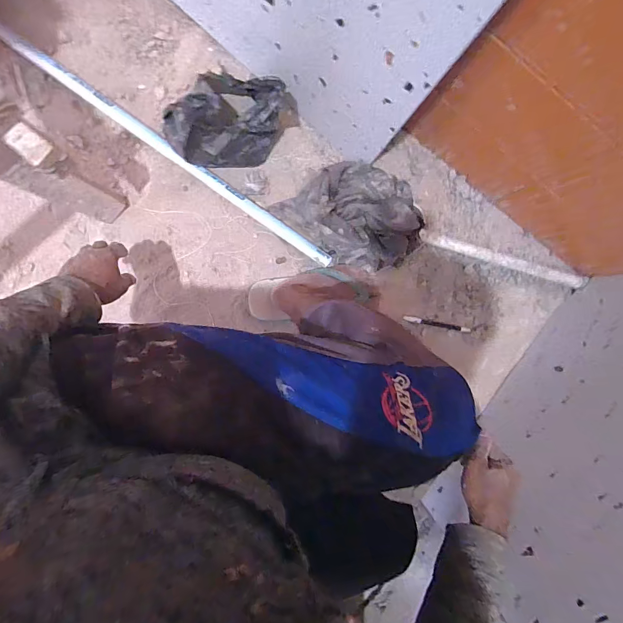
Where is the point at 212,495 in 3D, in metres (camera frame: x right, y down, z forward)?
(-0.054, 0.101, 0.204)

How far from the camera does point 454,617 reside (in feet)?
1.446

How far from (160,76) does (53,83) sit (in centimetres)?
21.6

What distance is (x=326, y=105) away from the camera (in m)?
0.687

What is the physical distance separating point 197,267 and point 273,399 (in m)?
0.518

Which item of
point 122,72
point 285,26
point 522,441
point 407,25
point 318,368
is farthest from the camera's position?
point 122,72

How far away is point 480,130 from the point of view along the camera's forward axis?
68.4 cm

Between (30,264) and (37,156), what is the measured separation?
0.373 metres

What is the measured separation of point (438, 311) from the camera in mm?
809

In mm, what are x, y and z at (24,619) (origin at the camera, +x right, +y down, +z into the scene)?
(-75, 81, 98)

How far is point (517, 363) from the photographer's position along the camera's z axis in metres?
0.833

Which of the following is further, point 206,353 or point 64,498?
point 206,353

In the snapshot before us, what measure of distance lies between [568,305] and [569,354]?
146 mm

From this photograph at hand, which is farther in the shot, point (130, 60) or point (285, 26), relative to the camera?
point (130, 60)

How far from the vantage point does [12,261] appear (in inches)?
29.65

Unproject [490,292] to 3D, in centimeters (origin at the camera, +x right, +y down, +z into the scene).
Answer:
(39.5, -4.3, 82.6)

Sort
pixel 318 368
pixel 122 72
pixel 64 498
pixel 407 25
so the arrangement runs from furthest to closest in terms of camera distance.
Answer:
pixel 122 72 → pixel 407 25 → pixel 318 368 → pixel 64 498

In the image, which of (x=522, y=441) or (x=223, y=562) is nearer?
(x=223, y=562)

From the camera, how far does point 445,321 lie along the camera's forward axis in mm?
813

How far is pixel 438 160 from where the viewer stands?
79.2cm

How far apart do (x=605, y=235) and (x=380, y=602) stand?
2.782 ft

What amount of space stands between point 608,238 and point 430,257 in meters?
0.319

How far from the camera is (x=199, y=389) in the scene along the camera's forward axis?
339 millimetres
